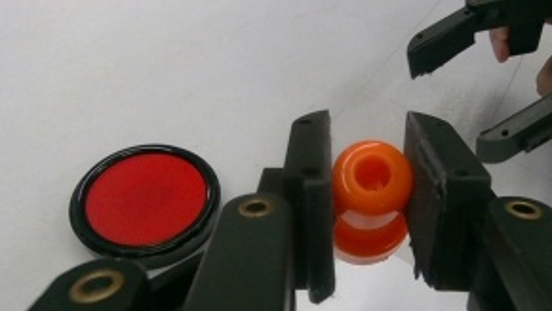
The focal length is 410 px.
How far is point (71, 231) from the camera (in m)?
0.197
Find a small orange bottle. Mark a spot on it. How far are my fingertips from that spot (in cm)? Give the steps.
Where the fingertips would meet: pixel (357, 169), depth ≈ 10.8 cm
Small orange bottle: pixel (370, 166), depth ≈ 10.4 cm
Forward = object depth - fingertip depth = 10.4 - 10.8 = -0.4 cm
Right of the fingertips ≈ 0.3 cm
Down from the fingertips ≈ 0.0 cm
Straight-line distance = sqrt(forward^2 + right^2 + down^2) = sqrt((-0.4)^2 + 0.3^2 + 0.0^2) = 0.5 cm
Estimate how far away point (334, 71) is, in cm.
30.5
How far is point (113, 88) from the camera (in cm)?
25.9
